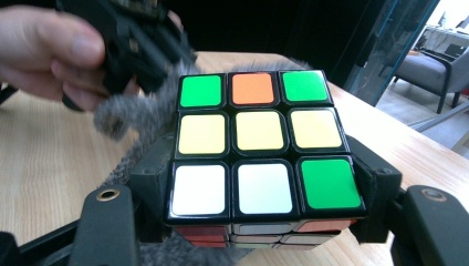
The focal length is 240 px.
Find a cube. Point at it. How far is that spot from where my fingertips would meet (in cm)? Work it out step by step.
Where the fingertips would meet: at (252, 146), depth ≈ 11.2 cm
Cube: at (260, 142), depth ≈ 8.4 cm
Forward = object depth - fingertip depth = 8.4 - 11.2 = -2.8 cm
Right of the fingertips ≈ 0.0 cm
Down from the fingertips ≈ -0.3 cm
Total distance = √(forward² + right² + down²) = √((-2.8)² + 0.0² + (-0.3)²) = 2.8 cm
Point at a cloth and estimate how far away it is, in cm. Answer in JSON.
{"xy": [133, 119], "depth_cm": 14.6}
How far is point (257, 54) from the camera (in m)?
0.647
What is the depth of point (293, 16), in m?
1.466
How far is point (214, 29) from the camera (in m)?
1.219
